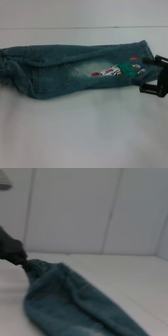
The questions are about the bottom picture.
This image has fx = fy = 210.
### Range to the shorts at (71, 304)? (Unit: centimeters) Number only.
49

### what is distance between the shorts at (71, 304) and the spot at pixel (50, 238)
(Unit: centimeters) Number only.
42

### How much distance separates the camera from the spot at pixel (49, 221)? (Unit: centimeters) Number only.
83

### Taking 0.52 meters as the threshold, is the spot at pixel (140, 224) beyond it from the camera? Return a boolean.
true

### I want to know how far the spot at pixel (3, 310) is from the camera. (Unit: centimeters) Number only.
43

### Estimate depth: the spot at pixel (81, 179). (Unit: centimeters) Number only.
83

